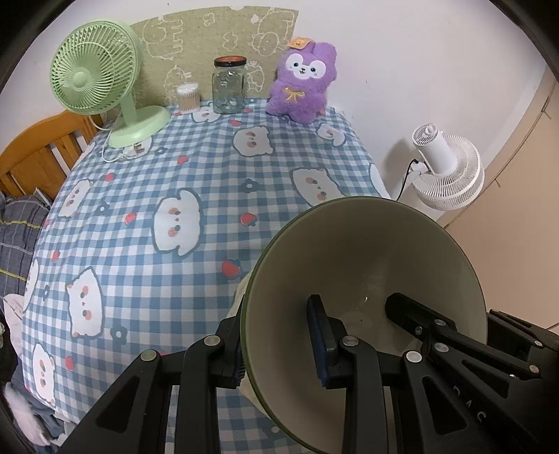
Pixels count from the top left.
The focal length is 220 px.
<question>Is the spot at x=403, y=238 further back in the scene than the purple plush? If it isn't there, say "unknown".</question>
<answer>no</answer>
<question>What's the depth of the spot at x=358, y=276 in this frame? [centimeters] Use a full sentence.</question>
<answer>The range from the camera to the spot at x=358, y=276 is 13.2 centimetres.</answer>
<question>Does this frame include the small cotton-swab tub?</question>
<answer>yes</answer>
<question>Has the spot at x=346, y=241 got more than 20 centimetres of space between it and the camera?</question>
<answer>no</answer>
